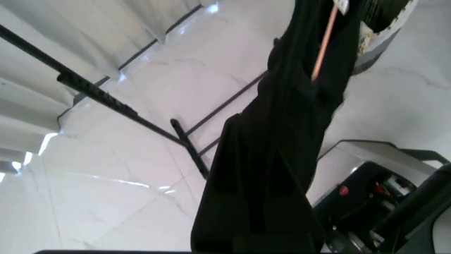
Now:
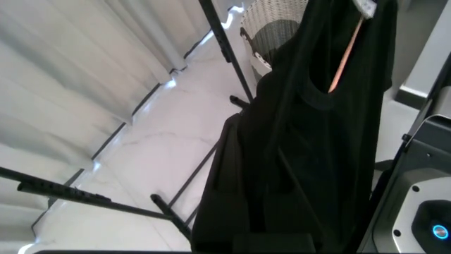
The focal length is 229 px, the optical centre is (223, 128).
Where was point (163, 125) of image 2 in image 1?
[196, 53]
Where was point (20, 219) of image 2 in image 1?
[48, 109]
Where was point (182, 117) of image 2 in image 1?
[218, 49]
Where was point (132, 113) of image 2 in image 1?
[166, 31]
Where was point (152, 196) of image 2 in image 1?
[172, 120]
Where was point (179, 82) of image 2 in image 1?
[222, 9]
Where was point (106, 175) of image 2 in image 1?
[130, 89]
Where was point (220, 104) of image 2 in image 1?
[260, 45]
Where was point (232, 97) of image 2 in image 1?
[276, 41]
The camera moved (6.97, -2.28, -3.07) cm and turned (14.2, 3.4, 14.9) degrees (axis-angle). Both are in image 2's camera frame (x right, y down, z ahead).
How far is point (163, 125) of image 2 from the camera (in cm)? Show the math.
In image 1: (196, 53)
Lens distortion: small
Corrected for the turn = (196, 53) rotated by (-14.2, -3.4, -14.9) degrees = (173, 122)
Parallax in x = 173 − 163 = 10 px
Pixels from centre = 173 − 223 = -50 px
Depth = (focal length × move right − pixels from centre × move ahead) ÷ parallax = (229 × 6.97 − (-50) × (-3.07)) ÷ 10 = (1596.13 − 153.5) ÷ 10 = 1442.63 ÷ 10 = 144.3 cm
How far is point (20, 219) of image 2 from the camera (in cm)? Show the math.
In image 1: (48, 109)
Lens distortion: small
Corrected for the turn = (48, 109) rotated by (-14.2, -3.4, -14.9) degrees = (27, 218)
Parallax in x = 27 − 20 = 7 px, too small to triangulate
Depth ≈ 137.5 cm
